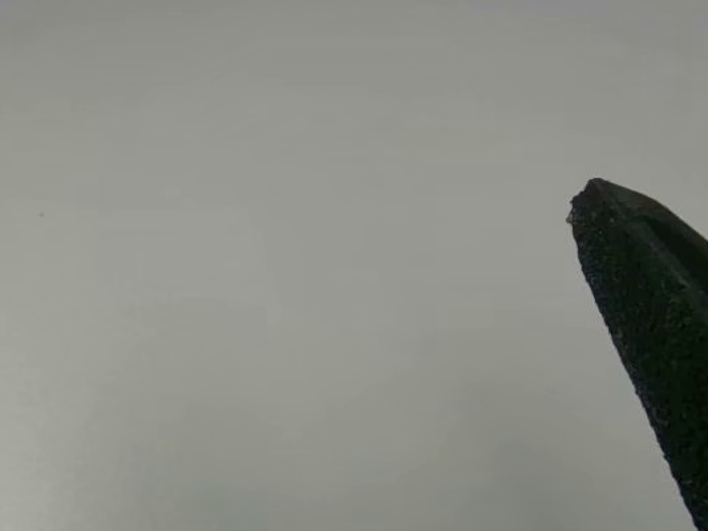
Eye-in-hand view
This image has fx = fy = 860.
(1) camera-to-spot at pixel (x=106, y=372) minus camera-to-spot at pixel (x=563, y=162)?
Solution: -9.5 cm
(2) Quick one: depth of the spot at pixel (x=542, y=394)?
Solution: 27.0 cm
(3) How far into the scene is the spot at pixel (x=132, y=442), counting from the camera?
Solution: 24.2 cm
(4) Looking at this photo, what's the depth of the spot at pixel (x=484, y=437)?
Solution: 25.8 cm
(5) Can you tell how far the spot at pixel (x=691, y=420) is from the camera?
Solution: 10.2 cm
